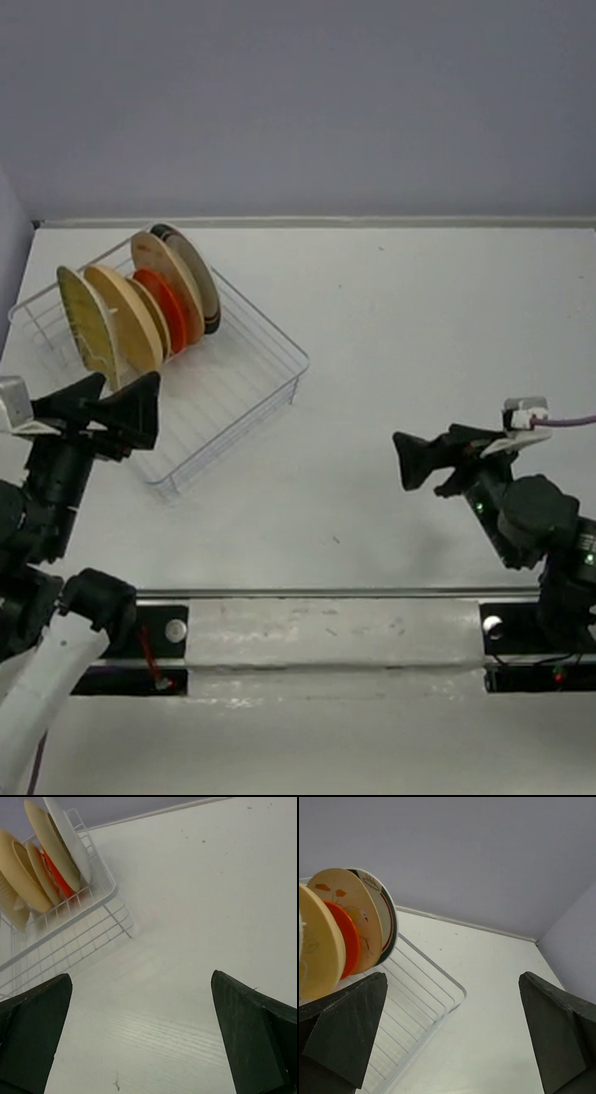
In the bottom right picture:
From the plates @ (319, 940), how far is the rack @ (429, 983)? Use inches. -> 11.8
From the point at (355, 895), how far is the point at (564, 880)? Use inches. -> 29.9
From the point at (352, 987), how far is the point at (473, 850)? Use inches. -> 26.7
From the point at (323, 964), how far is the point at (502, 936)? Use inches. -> 28.5
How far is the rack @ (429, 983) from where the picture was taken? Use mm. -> 604
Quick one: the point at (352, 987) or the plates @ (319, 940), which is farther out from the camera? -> plates @ (319, 940)
